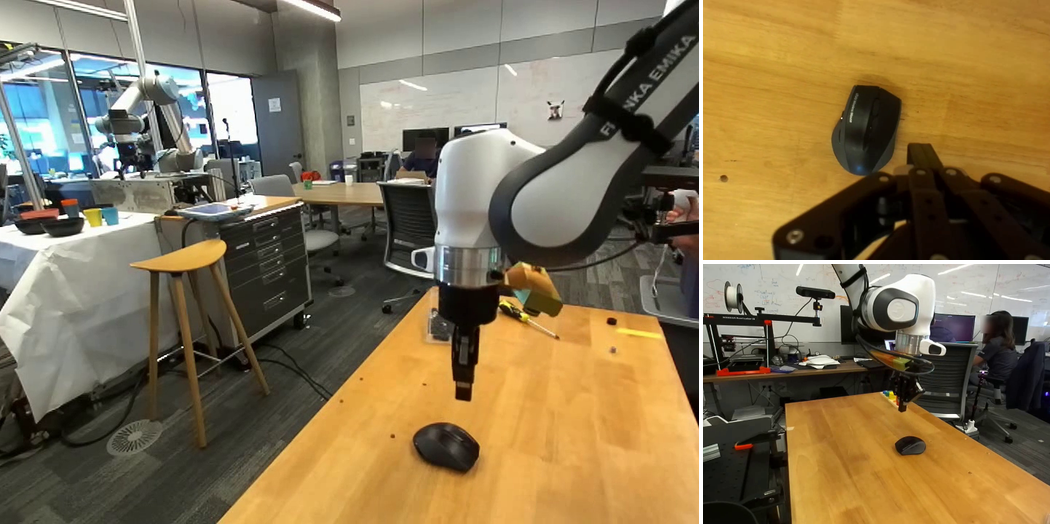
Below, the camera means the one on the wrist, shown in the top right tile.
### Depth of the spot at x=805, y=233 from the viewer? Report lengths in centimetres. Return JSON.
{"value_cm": 8.6}

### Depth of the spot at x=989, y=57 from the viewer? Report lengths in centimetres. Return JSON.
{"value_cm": 27.9}

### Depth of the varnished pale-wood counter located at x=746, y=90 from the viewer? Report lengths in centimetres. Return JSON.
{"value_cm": 27.1}

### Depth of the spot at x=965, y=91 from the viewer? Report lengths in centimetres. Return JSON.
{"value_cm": 29.0}

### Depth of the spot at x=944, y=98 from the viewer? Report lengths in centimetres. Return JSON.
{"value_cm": 29.0}

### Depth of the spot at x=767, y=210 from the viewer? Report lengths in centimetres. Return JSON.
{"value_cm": 32.0}

